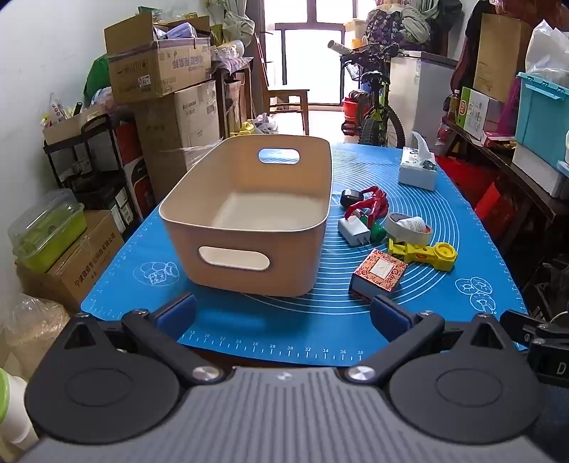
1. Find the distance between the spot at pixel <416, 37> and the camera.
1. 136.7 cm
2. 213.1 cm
1.
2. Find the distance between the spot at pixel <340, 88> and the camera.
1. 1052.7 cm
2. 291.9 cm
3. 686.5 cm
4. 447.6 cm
2.
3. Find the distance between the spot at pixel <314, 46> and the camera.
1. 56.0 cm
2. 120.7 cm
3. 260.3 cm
3.
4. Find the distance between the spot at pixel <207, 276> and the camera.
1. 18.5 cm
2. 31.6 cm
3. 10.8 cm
2.
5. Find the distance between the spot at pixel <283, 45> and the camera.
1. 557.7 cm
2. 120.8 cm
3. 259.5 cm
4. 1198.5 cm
3.
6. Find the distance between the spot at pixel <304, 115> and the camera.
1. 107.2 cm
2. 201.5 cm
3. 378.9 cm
2.
